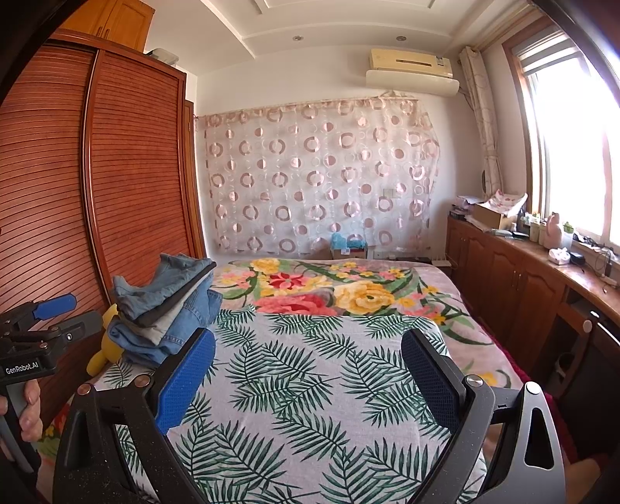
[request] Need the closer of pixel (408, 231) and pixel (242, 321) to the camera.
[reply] pixel (242, 321)
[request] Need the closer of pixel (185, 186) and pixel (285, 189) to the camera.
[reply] pixel (185, 186)
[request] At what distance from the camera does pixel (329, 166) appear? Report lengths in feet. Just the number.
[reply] 6.7
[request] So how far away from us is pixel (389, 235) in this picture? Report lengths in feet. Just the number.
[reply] 7.1
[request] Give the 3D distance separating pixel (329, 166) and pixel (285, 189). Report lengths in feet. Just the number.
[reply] 1.5
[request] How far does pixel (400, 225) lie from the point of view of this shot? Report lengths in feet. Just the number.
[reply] 7.0
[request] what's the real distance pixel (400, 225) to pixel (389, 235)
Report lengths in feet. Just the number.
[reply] 0.5
